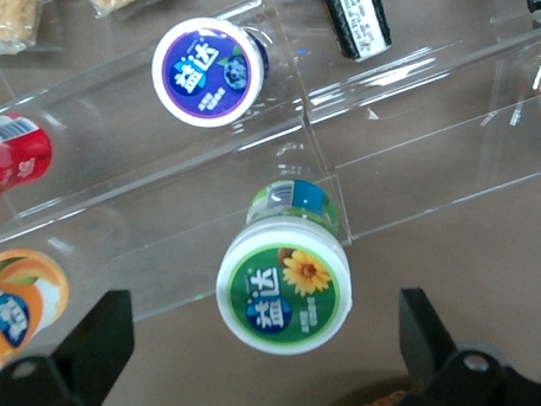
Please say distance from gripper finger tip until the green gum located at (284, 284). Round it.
3 centimetres

